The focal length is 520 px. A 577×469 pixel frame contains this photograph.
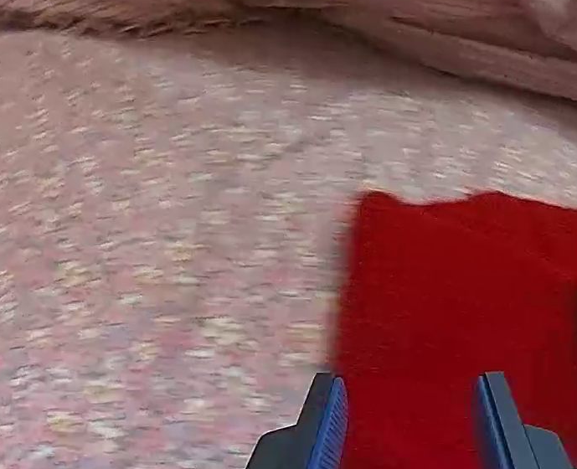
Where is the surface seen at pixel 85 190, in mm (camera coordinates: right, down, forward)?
(-92, -20, 219)

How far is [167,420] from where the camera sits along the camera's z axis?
0.16 metres

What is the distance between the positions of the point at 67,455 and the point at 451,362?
13.9cm

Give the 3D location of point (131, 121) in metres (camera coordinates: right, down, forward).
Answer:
(-0.081, -0.056, 0.248)

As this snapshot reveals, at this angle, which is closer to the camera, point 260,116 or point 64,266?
point 64,266

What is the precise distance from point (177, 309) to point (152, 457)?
0.06 meters

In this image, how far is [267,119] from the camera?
0.26 m

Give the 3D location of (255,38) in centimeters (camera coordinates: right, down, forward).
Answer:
(-2.5, -12.2, 30.9)

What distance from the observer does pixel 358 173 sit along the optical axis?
250mm

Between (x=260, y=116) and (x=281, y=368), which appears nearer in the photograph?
(x=281, y=368)

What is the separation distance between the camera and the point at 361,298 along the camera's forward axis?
191mm

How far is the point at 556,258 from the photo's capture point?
22.0cm

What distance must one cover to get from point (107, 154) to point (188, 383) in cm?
11.8

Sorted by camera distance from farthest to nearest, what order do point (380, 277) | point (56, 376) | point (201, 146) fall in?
point (201, 146) > point (380, 277) > point (56, 376)

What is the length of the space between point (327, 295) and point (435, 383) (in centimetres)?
5.7

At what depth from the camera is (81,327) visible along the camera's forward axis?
0.18 metres

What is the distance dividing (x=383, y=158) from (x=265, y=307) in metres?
0.11

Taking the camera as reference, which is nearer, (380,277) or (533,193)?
(380,277)

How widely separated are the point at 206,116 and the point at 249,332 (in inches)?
4.71

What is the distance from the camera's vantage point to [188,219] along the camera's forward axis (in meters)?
0.22

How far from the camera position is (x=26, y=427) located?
5.99 inches

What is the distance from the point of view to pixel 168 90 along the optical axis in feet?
0.87

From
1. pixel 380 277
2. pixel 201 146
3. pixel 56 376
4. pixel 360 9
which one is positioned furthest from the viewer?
pixel 360 9
